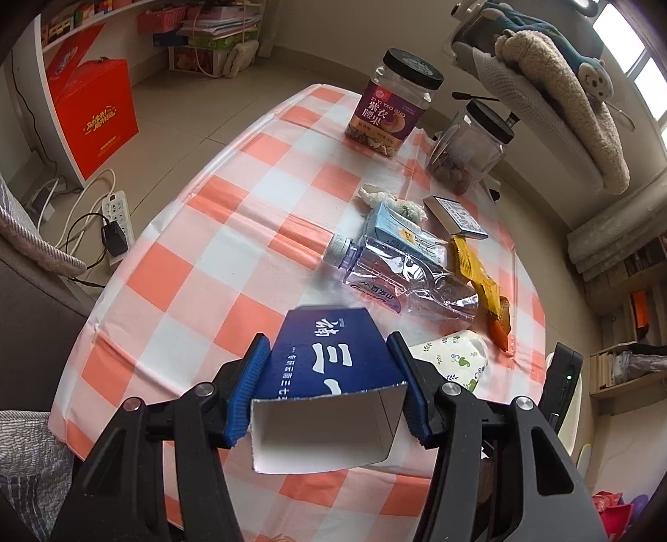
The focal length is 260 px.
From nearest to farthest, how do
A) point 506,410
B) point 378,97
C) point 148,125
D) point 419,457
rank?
point 506,410
point 419,457
point 378,97
point 148,125

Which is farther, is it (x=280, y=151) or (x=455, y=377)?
(x=280, y=151)

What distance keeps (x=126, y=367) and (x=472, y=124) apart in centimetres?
53.3

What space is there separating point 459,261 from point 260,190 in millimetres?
253

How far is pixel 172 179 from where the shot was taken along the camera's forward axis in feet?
1.856

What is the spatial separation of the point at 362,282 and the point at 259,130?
0.282m

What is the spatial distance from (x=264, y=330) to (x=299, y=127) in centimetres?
32.0

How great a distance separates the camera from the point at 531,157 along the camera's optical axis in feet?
3.170

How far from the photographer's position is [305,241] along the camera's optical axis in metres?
0.287

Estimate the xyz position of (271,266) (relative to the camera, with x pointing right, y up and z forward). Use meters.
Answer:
(-0.064, 0.005, 0.262)

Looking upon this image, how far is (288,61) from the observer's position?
3.250ft

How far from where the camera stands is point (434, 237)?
0.315m

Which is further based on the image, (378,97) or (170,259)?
(378,97)

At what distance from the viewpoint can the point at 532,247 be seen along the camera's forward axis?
0.956 meters

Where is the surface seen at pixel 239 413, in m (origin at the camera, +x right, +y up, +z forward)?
(-0.030, -0.045, 0.070)

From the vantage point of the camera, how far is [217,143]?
65.9 cm

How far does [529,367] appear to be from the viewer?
0.318m

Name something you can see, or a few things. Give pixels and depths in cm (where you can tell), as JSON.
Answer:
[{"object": "power strip", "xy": [118, 215]}, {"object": "dark blue carton box", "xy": [330, 367]}, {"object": "red gift box", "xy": [97, 118]}, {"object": "crumpled tissue", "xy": [393, 202], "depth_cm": 31.4}, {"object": "small flat box", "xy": [457, 217], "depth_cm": 32.3}]
